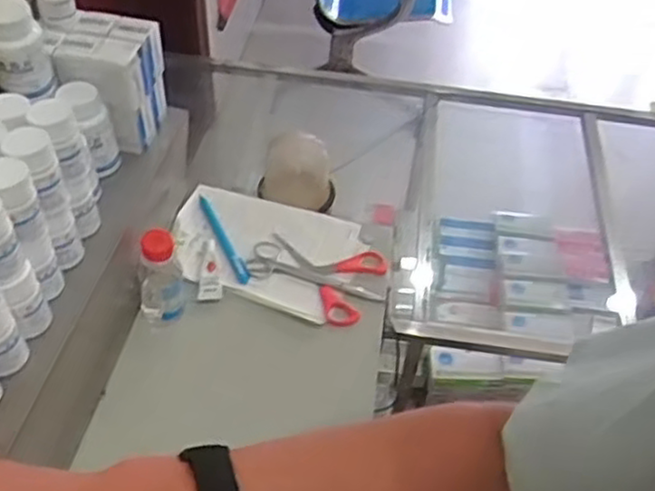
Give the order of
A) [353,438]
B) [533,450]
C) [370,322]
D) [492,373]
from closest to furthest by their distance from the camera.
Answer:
[533,450] → [353,438] → [370,322] → [492,373]

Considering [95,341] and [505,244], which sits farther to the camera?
[505,244]

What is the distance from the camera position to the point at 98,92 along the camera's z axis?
639mm

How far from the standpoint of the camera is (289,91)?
1402 mm

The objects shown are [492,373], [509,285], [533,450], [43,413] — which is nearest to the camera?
[533,450]

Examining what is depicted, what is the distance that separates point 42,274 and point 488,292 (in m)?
1.041

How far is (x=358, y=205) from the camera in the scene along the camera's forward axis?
1.544 meters

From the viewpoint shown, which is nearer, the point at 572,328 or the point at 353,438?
the point at 353,438

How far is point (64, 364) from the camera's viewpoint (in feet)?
1.898

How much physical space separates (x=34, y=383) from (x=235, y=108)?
107.2 centimetres

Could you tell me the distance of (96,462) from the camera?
2.276 ft

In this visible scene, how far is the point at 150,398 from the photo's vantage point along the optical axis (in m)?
0.718

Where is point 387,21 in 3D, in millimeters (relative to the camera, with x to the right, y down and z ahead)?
(190, -713, 2297)

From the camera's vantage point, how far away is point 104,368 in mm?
660

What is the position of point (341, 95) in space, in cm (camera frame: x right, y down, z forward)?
(2.6, -28.4, 136.7)

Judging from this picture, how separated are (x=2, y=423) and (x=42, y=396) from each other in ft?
0.136

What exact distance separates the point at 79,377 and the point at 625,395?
1.427 feet

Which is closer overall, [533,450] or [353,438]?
[533,450]

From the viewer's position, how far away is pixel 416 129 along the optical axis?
1372mm

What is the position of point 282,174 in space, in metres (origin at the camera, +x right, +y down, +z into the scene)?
(-0.059, -0.092, 0.939)

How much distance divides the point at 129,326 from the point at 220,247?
5.03 inches

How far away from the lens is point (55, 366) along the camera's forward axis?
56.7 centimetres
